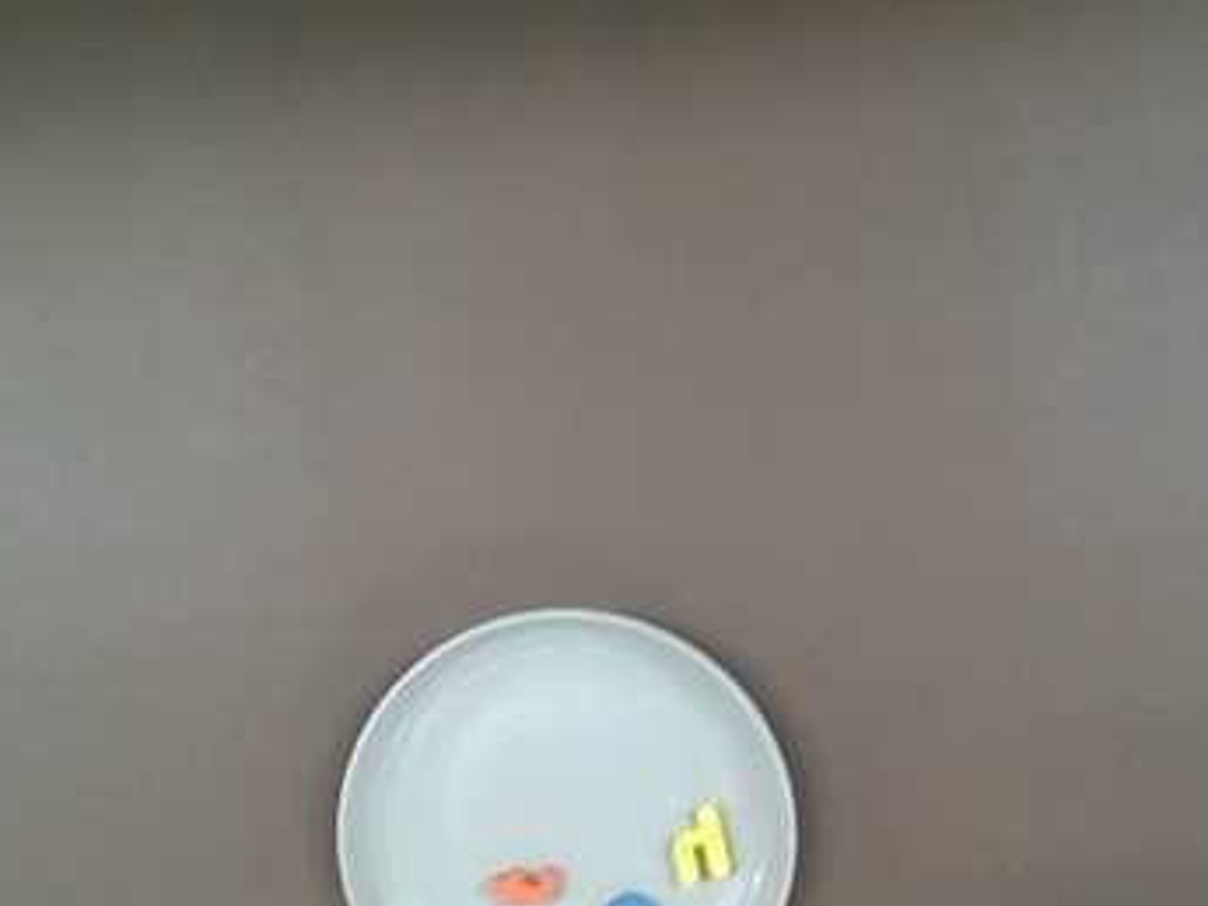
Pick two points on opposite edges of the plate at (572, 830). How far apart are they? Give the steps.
Real size ≈ 19.8 cm
Opposite edges: (340, 861), (792, 811)
Apparent size = √((792 - 340)² + (861 - 811)²) = 455 px
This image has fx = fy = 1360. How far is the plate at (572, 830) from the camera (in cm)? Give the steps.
Depth = focal length · real size / apparent size = 1360 · 19.8 / 455 = 59.2 cm
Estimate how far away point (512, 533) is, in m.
0.60
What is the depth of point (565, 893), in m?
0.61
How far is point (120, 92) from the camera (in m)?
0.59
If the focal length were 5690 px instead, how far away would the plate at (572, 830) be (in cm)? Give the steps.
Depth = focal length · real size / apparent size = 5690 · 19.8 / 455 = 247.6 cm
